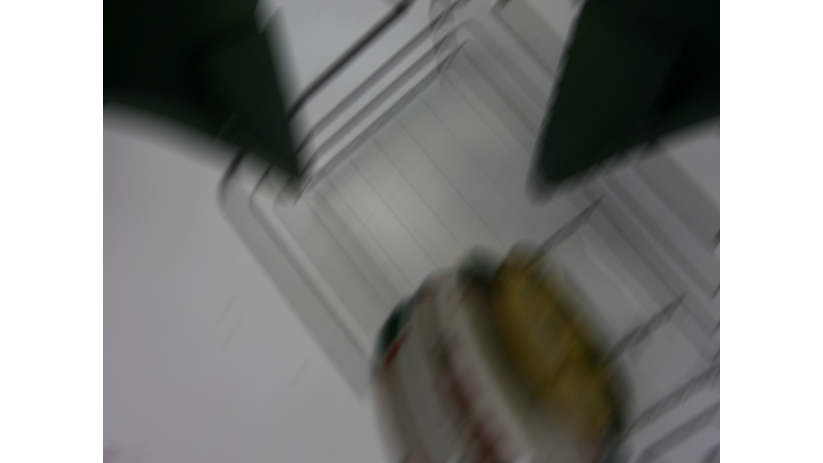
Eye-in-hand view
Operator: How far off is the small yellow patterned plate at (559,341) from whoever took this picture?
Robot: 11.2 inches
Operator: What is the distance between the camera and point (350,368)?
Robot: 15.2 inches
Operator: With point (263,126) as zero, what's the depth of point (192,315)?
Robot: 12.3 inches
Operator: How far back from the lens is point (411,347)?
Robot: 8.5 inches
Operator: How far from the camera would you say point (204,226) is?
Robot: 16.3 inches
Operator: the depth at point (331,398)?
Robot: 15.3 inches
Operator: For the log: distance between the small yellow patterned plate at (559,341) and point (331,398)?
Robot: 9.4 inches
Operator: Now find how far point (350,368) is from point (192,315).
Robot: 7.5 inches
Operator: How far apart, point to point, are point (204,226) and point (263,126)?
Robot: 14.2 inches
